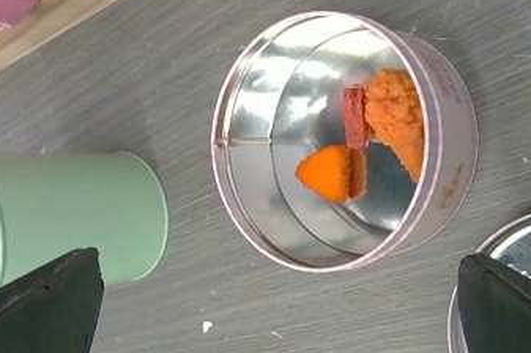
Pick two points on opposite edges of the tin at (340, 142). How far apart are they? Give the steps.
Actual size ≈ 14.9 cm
Edge pixels: (211, 142), (478, 142)
Size in the image = 478 - 211 = 267 px
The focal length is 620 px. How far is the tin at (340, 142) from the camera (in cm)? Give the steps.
Distance = focal length · actual size / size in the image = 620 · 14.9 / 267 = 34.6 cm
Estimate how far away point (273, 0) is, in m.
0.41
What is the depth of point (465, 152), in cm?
32.0
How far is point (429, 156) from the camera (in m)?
0.29
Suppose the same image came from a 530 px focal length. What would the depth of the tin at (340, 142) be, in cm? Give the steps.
Distance = focal length · actual size / size in the image = 530 · 14.9 / 267 = 29.6 cm
